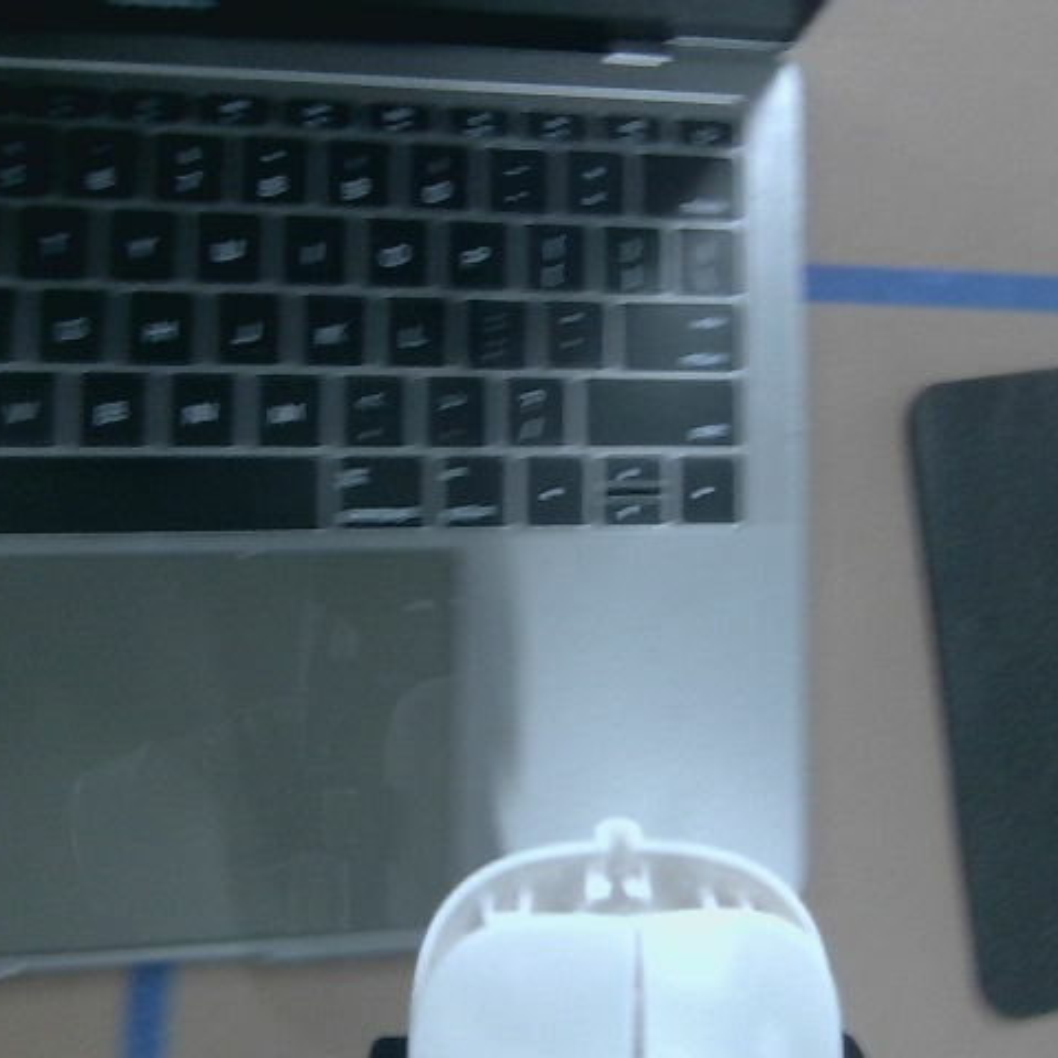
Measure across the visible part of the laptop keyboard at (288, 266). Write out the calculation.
True size ≈ 10.2 cm
Edges: (288, 93), (288, 527)
Size in the image = 527 − 93 = 434 px
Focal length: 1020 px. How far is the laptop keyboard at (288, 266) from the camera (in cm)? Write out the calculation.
Depth = focal length × true size / size in the image = 1020 × 10.2 / 434 = 24.0 cm
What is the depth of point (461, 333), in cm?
24.3
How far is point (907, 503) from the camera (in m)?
0.267
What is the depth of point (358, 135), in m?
0.243
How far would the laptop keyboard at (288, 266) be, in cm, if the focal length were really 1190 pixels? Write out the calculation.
Depth = focal length × true size / size in the image = 1190 × 10.2 / 434 = 28.0 cm
